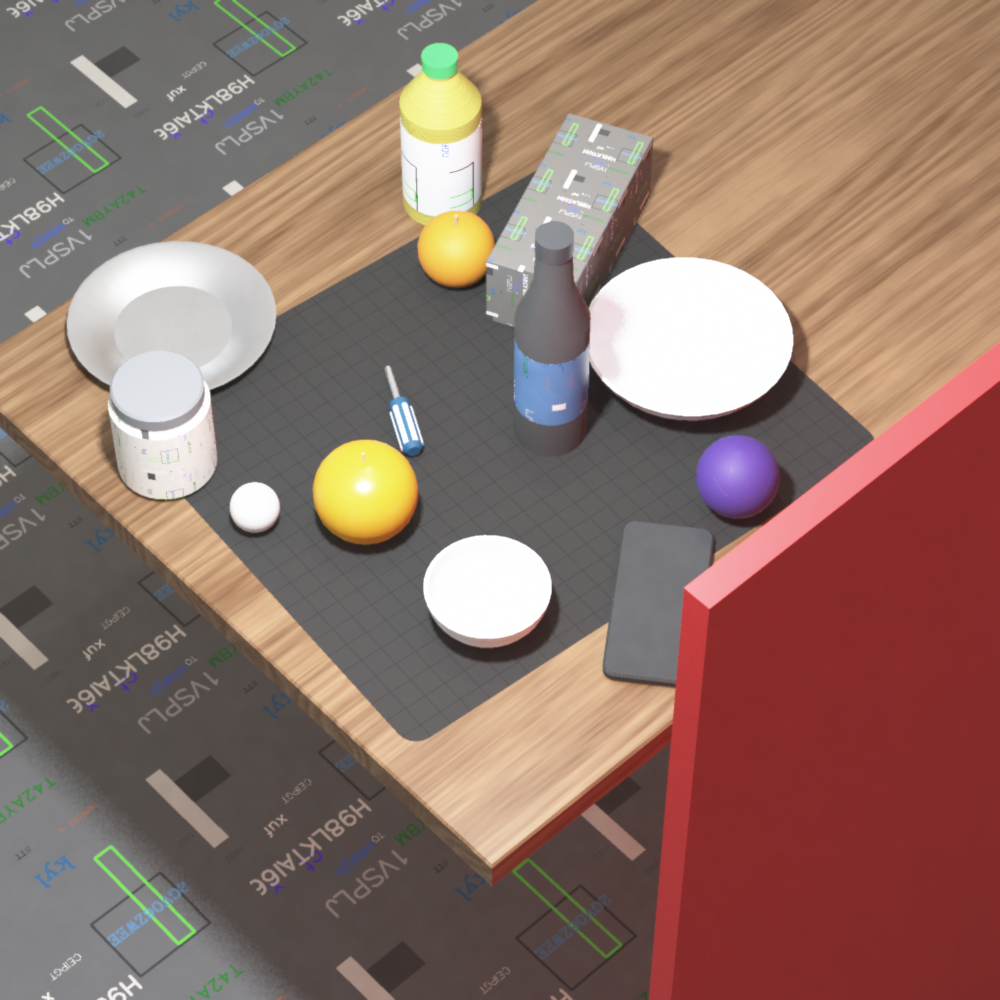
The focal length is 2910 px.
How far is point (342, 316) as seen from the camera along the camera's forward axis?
2.474 meters

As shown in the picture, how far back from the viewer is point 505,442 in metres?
2.389

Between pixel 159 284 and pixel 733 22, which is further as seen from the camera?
pixel 733 22

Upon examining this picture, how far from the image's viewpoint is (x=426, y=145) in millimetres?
2461

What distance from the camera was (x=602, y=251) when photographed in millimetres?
2453

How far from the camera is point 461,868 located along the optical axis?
292.1 cm

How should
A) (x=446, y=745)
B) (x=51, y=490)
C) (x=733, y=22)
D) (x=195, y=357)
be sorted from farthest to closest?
(x=51, y=490)
(x=733, y=22)
(x=195, y=357)
(x=446, y=745)

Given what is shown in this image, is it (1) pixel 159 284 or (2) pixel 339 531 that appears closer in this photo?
(2) pixel 339 531

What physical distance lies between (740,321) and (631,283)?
97 millimetres

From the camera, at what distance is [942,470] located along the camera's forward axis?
1.762 m

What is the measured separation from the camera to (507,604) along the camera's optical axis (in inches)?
89.87

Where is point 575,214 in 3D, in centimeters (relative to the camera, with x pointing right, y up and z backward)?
(6.3, 24.0, -244.7)

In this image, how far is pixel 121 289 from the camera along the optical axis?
8.138 ft

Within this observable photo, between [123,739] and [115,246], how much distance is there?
70.0 centimetres

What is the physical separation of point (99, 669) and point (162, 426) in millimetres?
842

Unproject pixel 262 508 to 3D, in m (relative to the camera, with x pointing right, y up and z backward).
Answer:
(-0.188, -0.007, -2.303)

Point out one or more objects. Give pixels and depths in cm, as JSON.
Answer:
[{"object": "jar", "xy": [162, 425], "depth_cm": 227.7}, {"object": "bottle", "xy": [551, 350], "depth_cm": 227.6}]

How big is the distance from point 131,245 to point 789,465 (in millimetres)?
1295
